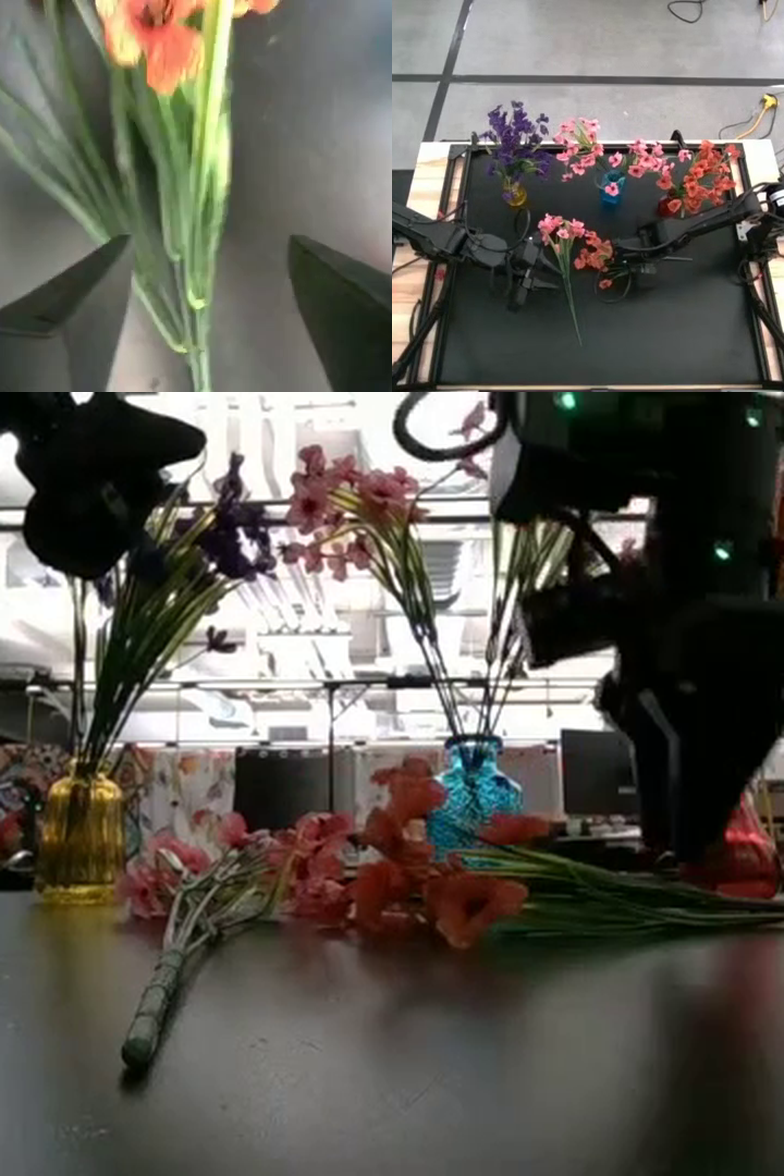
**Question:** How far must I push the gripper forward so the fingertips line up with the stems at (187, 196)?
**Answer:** Roughly 34 mm.

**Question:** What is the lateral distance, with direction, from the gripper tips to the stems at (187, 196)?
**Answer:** 10 mm left.

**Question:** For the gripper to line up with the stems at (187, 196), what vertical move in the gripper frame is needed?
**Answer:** 6 mm up.

